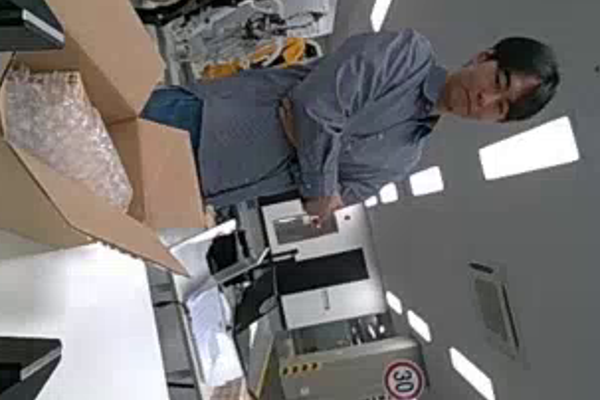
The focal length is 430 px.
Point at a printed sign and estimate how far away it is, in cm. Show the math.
Position in the image: (404, 381)
Opposite edges: (385, 381), (424, 381)
Apparent size = 424 - 385 = 39 px
Real size ≈ 43.9 cm
Distance from the camera = focal length · real size / apparent size = 430 · 43.9 / 39 = 484.0 cm
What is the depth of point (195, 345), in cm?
118.8
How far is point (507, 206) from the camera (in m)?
3.46
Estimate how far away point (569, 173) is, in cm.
259.7
